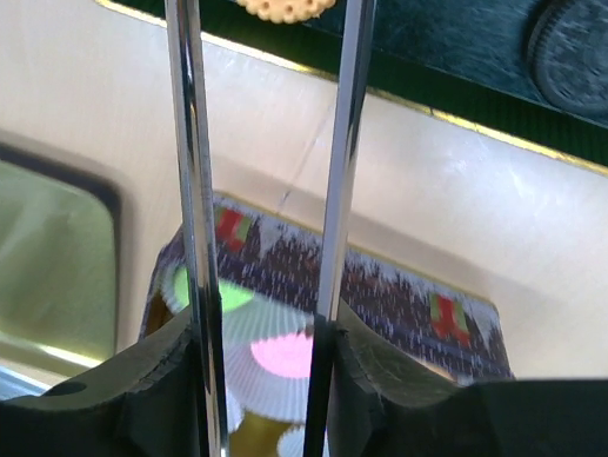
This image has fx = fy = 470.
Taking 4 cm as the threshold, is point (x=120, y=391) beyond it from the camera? Yes
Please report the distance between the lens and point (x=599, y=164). 16.9 cm
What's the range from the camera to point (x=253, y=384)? 27.1 cm
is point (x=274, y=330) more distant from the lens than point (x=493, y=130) Yes
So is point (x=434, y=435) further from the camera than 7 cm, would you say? No
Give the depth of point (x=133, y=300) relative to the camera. 28.3 cm
